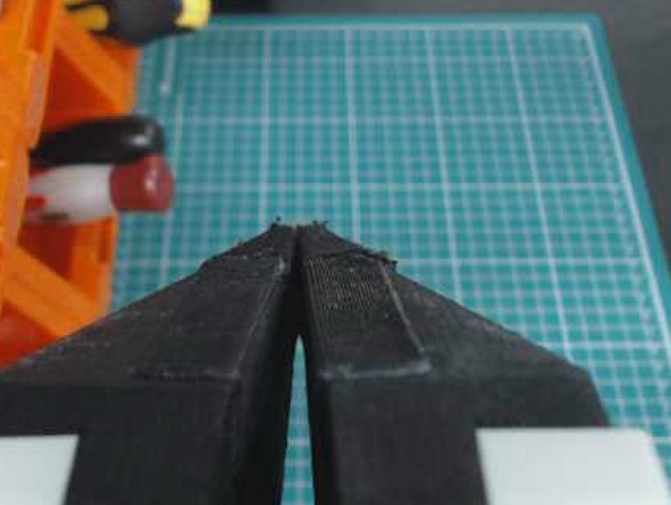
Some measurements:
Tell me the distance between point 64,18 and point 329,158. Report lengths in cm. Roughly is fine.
22 centimeters
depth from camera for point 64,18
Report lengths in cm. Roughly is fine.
34 centimeters
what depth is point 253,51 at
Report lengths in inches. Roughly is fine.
23 inches
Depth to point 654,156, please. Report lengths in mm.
553 millimeters
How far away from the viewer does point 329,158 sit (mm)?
545 millimeters
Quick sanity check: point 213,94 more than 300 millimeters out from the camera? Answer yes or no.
yes
